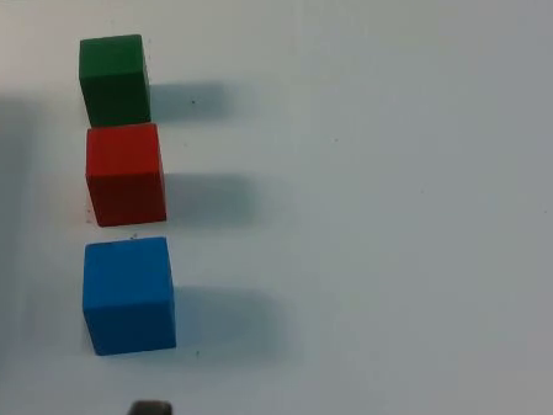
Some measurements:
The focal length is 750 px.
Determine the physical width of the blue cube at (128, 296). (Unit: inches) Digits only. 1.9
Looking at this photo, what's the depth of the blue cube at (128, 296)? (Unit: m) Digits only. 0.413
